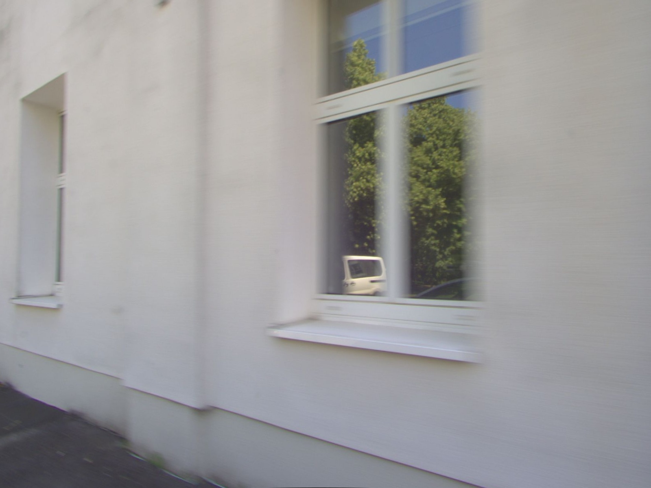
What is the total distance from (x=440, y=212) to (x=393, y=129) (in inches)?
176

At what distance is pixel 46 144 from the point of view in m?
4.88

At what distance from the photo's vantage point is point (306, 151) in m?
2.66

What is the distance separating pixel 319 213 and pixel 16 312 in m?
4.04

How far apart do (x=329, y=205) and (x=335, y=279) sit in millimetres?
566

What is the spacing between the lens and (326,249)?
266cm

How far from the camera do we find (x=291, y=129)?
99.1 inches

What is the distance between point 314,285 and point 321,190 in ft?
2.05

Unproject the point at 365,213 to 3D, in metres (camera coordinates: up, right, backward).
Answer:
(0.53, 0.74, -7.23)

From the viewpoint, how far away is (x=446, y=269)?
6556 mm

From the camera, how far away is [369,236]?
7319 millimetres

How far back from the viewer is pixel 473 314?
15.2ft

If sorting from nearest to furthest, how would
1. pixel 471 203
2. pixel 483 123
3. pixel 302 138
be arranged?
pixel 483 123
pixel 302 138
pixel 471 203

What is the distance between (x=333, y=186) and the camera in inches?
119

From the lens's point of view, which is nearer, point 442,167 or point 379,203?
point 442,167

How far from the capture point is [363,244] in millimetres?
7122

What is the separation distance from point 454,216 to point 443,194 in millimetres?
386

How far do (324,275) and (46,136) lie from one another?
4.33 metres

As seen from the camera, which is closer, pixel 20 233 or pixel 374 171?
pixel 20 233

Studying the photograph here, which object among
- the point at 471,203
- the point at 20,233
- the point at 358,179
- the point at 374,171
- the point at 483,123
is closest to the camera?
the point at 483,123

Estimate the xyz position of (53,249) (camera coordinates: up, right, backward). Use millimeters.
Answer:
(-65, -3353, -4876)

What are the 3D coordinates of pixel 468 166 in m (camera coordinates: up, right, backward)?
(1.25, 2.44, -6.85)

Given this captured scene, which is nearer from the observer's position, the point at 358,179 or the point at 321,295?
the point at 321,295
